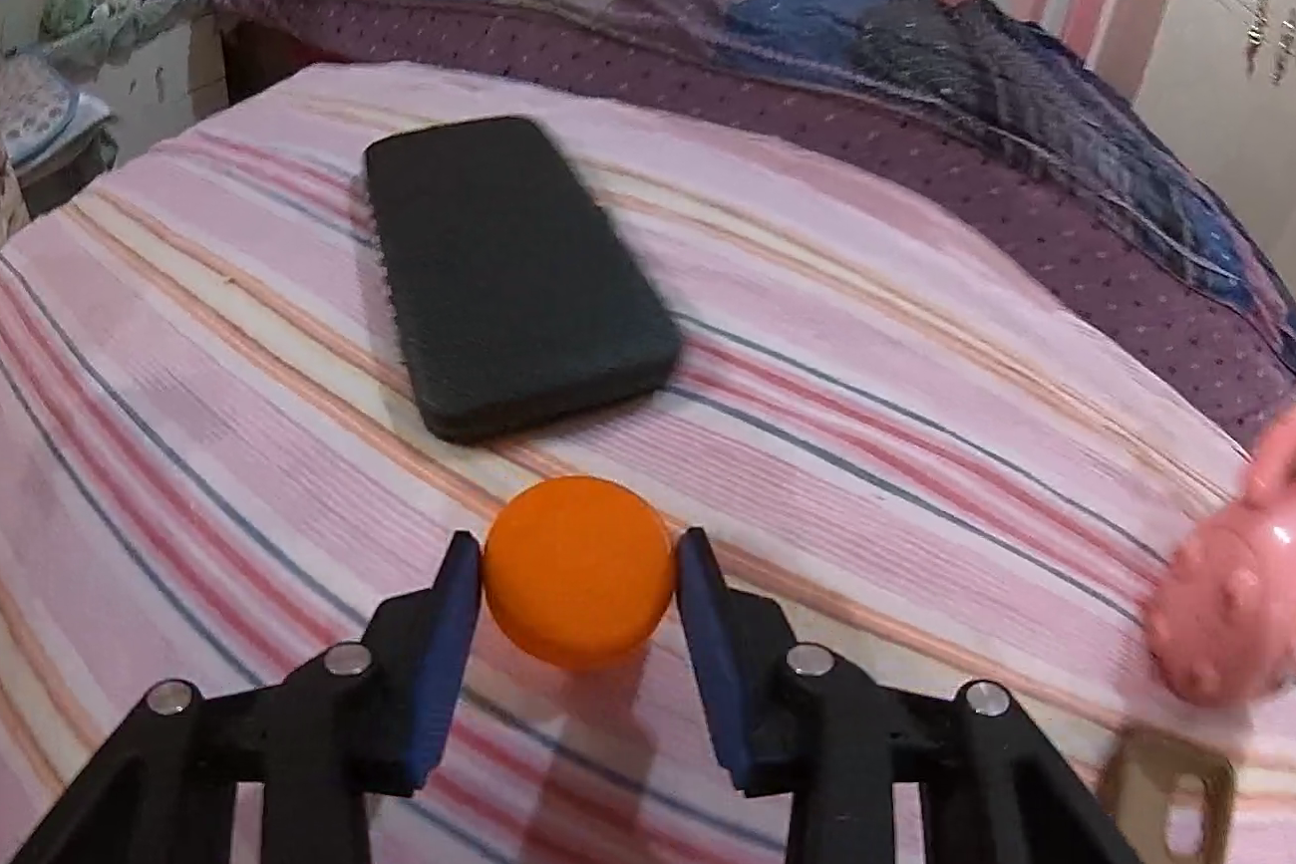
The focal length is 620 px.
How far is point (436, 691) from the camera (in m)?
0.07
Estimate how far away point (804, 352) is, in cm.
18.9
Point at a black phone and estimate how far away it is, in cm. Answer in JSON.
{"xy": [525, 312], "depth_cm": 17.9}
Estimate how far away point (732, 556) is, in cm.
14.6
